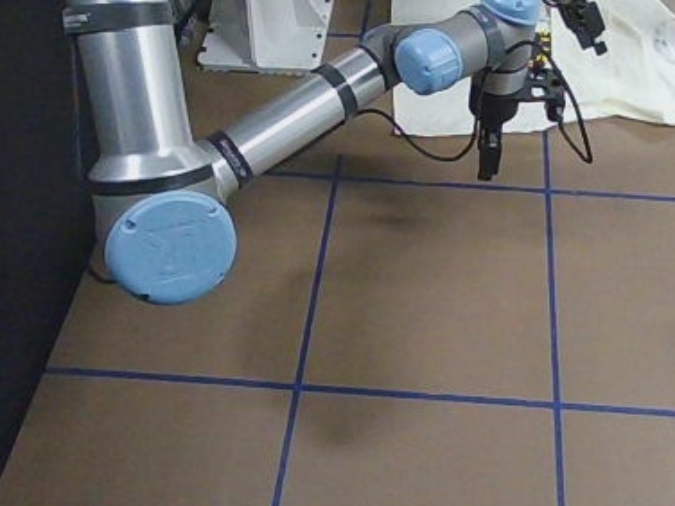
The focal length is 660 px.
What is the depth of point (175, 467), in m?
0.96
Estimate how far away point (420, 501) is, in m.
0.93
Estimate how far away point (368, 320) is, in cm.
108.5
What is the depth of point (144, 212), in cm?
59.7
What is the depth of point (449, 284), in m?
1.12
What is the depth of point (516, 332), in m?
1.07
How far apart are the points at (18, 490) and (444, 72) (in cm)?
83.3
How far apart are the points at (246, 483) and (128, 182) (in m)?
0.54
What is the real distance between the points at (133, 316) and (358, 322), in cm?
36.9
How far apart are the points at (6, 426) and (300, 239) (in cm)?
53.2
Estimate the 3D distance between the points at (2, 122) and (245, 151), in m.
0.43
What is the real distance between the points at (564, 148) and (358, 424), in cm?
64.8
